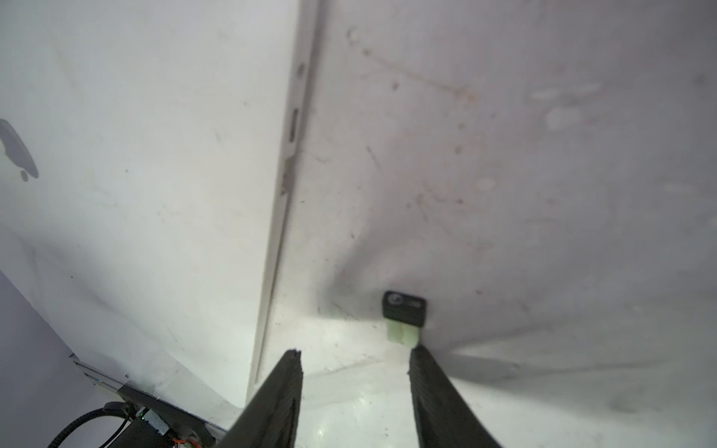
[request] the spot at 69,252 or the wireless mouse receiver at 404,316 nearer to camera
[reply] wireless mouse receiver at 404,316
[request] What's the distance between the wireless mouse receiver at 404,316 and the spot at 422,159? Measure in cm. Number only.
[reply] 5.0
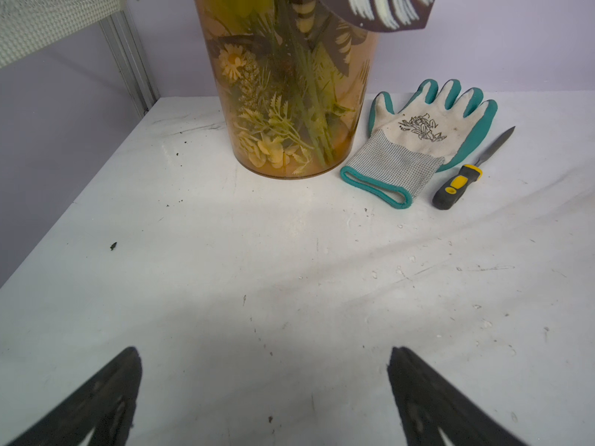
[request] the amber vase at 289,115 or the teal-and-white glove at 421,131 nearer to camera
[reply] amber vase
[request] What's the distance between the amber vase at 289,115 and the teal-and-white glove at 421,131? Measure in cm. Number only.
[reply] 15.6
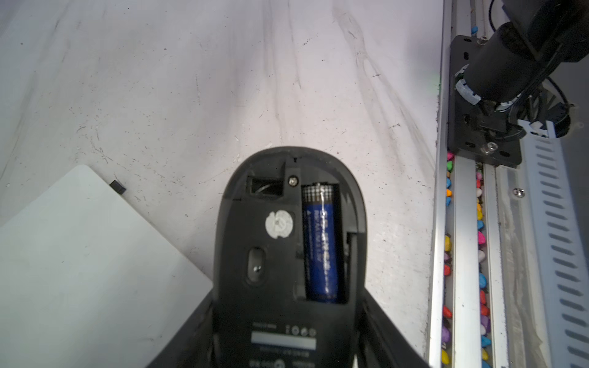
[request] the black mouse at 287,243 or the rail at 462,255 nearer to camera
[reply] black mouse
[request] What's the distance between the wireless mouse receiver at 117,187 and the rail at 462,255? Measure in cm. Number only.
[reply] 34.5
